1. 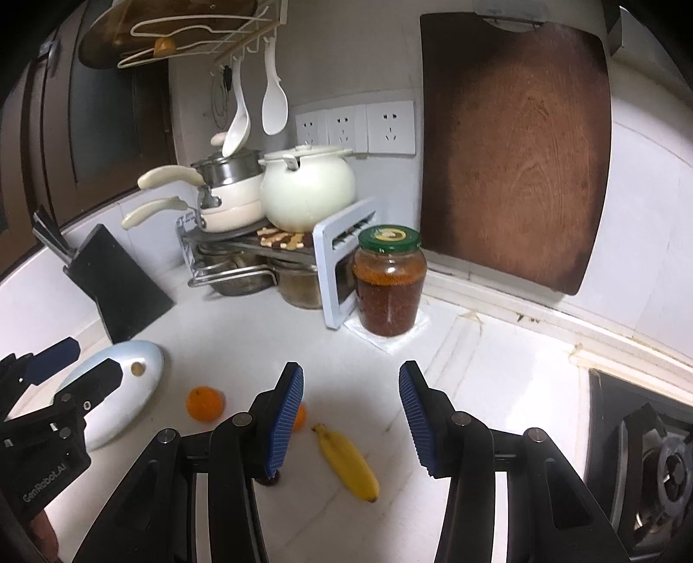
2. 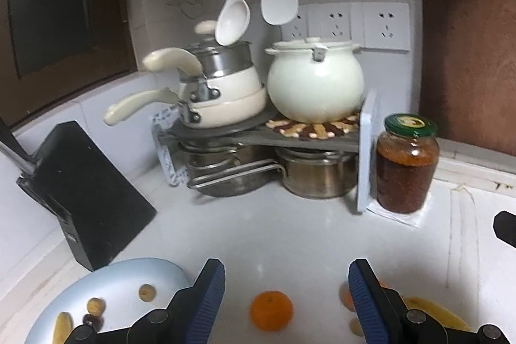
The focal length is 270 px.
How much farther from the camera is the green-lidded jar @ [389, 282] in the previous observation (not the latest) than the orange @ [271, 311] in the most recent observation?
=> 6.3 centimeters
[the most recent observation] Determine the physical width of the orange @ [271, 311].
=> about 4.8 centimeters
